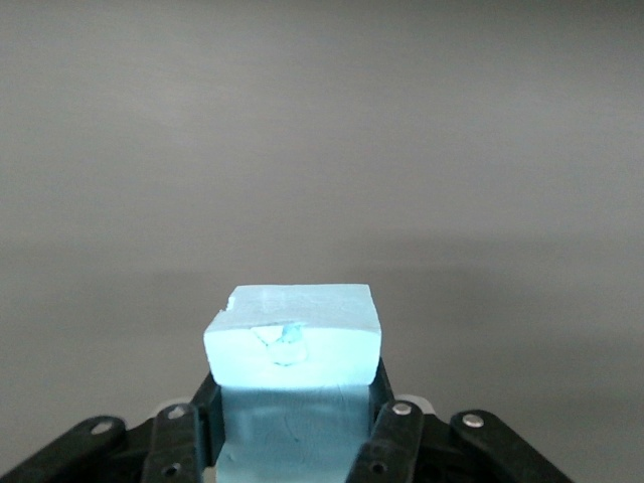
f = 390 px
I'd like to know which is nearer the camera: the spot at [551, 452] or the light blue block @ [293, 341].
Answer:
the light blue block @ [293, 341]
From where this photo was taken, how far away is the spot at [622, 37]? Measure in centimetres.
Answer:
37.9 centimetres
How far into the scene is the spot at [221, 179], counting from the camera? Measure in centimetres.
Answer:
41.3 centimetres
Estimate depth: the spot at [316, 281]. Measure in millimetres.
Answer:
438 millimetres
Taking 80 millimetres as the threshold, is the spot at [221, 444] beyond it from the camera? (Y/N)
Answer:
Y
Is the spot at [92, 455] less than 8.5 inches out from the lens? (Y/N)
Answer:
Y
